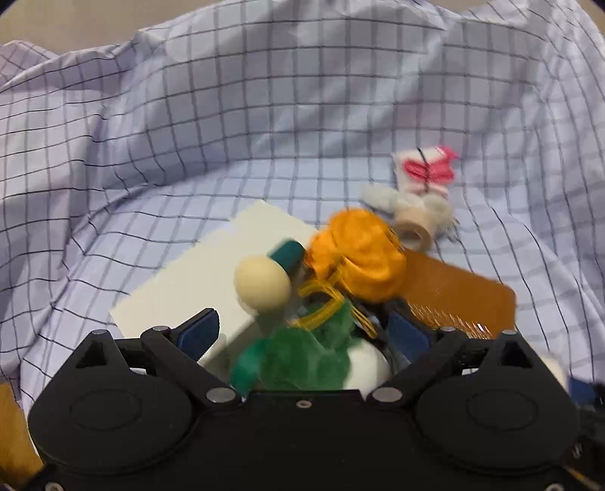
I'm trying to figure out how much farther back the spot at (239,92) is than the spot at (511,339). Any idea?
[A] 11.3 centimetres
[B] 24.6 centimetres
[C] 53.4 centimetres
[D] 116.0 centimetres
[B] 24.6 centimetres
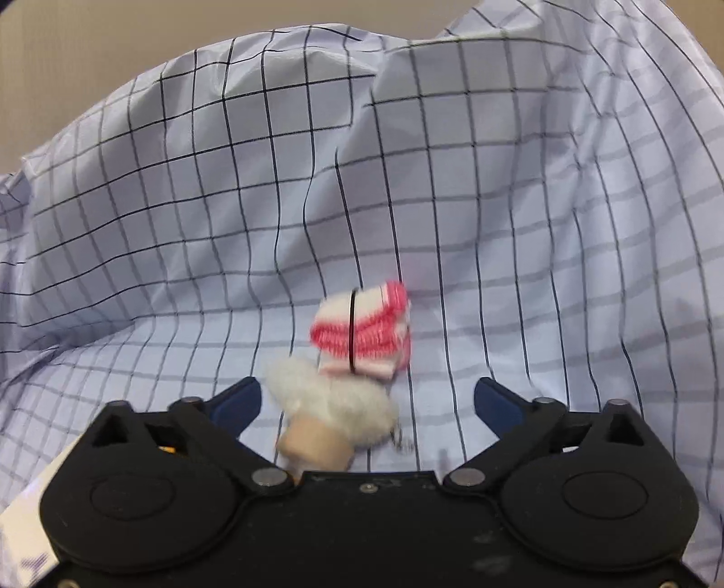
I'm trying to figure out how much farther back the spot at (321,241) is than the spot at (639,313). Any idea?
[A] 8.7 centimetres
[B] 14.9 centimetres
[A] 8.7 centimetres
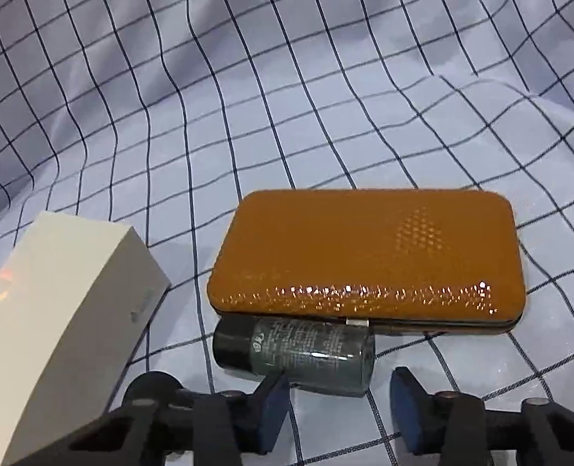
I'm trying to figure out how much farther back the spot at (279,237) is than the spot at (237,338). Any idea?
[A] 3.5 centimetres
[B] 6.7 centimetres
[A] 3.5 centimetres
